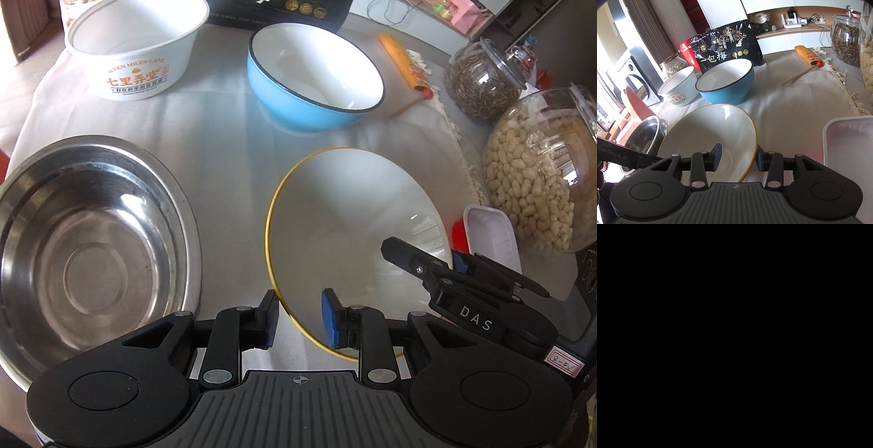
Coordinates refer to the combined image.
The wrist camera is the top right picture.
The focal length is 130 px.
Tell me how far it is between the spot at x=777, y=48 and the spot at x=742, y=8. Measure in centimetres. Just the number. 64.3
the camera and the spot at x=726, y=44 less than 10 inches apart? No
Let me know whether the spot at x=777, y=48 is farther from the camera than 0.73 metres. Yes
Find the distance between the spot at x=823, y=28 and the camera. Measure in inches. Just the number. 40.9
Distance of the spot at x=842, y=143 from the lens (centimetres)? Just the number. 14.6
